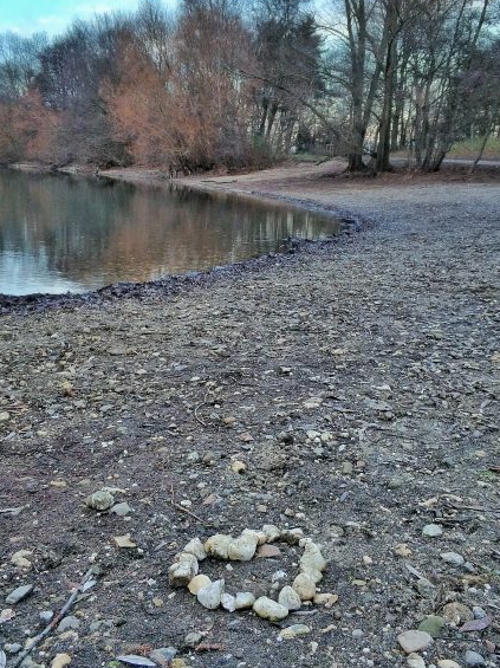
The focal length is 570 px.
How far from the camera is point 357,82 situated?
93.8 ft

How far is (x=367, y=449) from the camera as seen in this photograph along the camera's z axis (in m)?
3.80

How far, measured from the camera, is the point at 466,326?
6416mm

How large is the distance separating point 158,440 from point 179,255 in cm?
1074

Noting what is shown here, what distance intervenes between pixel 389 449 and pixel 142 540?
1732 mm

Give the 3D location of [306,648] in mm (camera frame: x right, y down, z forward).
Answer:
(224, 1236, 2257)

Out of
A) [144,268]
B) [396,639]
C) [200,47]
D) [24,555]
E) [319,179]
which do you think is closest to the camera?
[396,639]

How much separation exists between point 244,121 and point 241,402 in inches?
1532

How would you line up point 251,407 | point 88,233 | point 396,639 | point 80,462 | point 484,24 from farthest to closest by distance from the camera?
point 484,24 > point 88,233 > point 251,407 > point 80,462 > point 396,639

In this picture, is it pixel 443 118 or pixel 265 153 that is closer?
pixel 443 118

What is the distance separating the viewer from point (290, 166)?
41.0 meters

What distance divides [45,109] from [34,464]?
7051 cm

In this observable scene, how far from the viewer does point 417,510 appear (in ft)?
10.3

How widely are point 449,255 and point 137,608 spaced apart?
984cm

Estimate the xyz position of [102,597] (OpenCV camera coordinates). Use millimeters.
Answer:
(-661, 1179, 2584)

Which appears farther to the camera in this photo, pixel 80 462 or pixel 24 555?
pixel 80 462

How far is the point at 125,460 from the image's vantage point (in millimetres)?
3770

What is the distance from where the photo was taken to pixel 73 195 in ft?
98.3

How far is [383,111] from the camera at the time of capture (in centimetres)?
2938

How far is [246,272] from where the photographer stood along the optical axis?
1112cm

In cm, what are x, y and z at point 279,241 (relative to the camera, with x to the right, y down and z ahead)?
(85, -265, 1617)

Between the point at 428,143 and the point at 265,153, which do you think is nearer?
the point at 428,143

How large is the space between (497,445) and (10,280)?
10420mm
